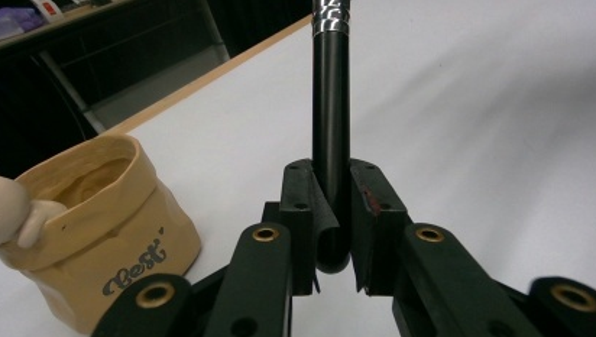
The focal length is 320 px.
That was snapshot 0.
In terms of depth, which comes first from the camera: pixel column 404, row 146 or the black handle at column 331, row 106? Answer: black handle at column 331, row 106
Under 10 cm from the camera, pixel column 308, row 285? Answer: yes
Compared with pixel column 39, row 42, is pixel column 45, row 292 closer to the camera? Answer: yes
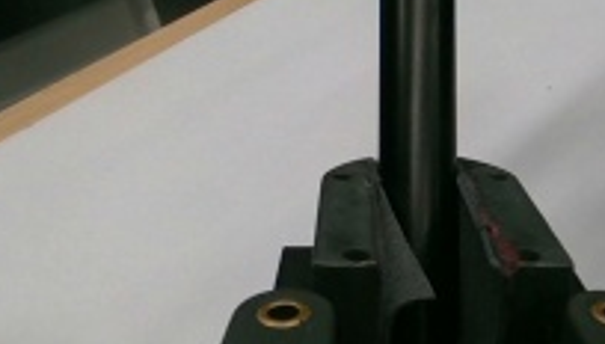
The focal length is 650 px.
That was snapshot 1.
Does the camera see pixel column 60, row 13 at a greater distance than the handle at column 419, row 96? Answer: yes
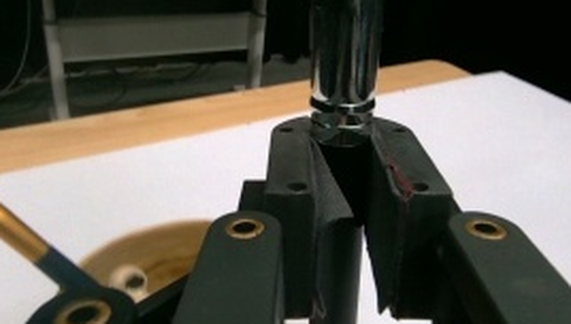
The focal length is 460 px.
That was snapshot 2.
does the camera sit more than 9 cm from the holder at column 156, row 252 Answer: yes
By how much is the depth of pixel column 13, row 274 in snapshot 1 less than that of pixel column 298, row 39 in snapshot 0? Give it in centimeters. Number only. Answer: 19.0
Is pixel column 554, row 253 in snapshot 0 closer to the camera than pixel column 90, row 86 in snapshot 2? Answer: yes
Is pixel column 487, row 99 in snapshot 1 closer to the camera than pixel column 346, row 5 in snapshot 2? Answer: no
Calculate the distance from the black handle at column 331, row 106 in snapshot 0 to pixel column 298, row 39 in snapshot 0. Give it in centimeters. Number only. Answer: 41.8
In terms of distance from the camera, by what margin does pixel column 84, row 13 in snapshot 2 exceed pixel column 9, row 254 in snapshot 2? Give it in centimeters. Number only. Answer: 127.4
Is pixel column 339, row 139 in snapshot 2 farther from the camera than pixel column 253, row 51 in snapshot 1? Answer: no
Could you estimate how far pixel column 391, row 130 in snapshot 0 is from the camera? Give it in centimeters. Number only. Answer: 24.5
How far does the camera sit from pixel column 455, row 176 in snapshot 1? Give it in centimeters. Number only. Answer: 8.7
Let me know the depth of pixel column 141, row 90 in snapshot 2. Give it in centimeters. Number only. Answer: 190.5
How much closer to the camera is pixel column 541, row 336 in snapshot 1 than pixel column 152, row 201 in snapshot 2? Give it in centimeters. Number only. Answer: 24.6
